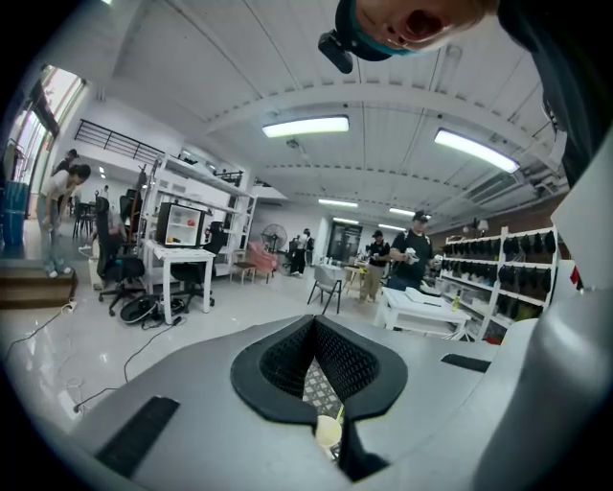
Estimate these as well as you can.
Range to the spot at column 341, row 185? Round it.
roughly 381 cm
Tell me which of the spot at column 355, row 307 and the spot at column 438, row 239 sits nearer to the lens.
the spot at column 355, row 307
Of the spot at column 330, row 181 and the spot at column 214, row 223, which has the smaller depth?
the spot at column 214, row 223
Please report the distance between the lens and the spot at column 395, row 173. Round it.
roughly 256 cm
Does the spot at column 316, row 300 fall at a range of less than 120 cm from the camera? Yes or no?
no
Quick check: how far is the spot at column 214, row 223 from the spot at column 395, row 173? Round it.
roughly 341 cm
